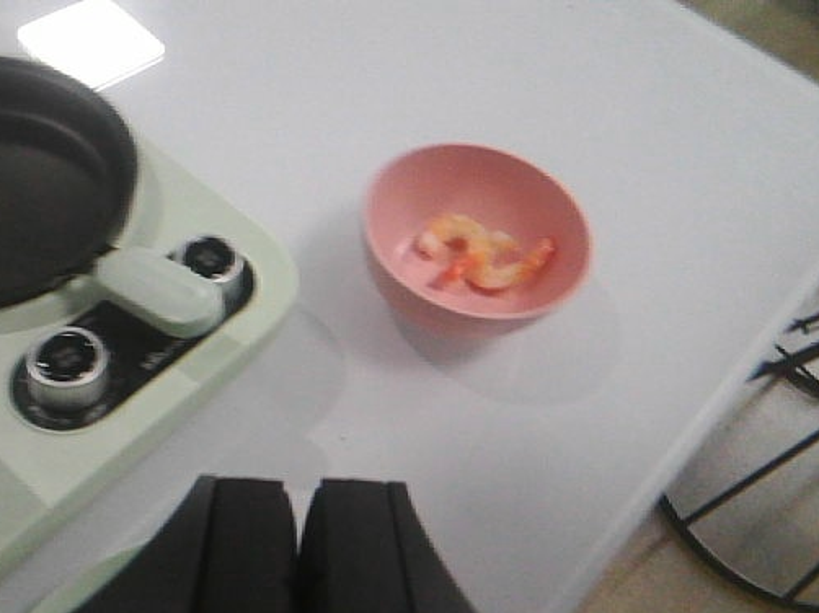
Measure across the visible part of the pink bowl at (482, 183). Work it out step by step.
Physical size ≈ 13.3 cm
Edges: (368, 195), (587, 268)
Size in the image = √((587 - 368)² + (268 - 195)²) = 231 px
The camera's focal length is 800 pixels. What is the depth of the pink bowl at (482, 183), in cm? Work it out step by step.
Depth = focal length × physical size / size in the image = 800 × 13.3 / 231 = 46.1 cm
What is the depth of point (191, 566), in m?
0.089
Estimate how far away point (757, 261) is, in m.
0.561
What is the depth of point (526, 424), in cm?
46.1
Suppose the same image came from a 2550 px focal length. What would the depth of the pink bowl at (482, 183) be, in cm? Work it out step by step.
Depth = focal length × physical size / size in the image = 2550 × 13.3 / 231 = 146.8 cm
